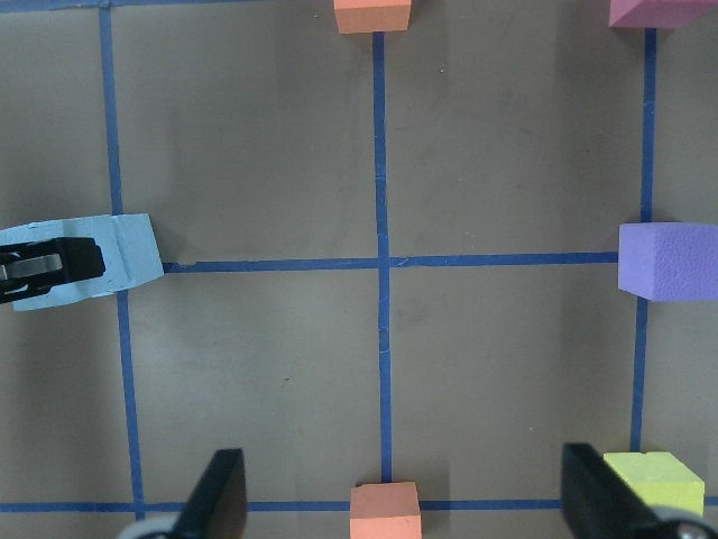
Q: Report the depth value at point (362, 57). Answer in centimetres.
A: I'd say 45.4 cm.
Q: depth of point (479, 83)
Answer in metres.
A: The camera is 0.454 m from point (479, 83).
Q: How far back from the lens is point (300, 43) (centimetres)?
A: The camera is 45.4 cm from point (300, 43).
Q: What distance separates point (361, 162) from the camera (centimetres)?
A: The camera is 46.5 cm from point (361, 162).
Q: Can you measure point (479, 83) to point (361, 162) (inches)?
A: ~4.8 in
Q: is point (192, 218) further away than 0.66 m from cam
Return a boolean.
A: false
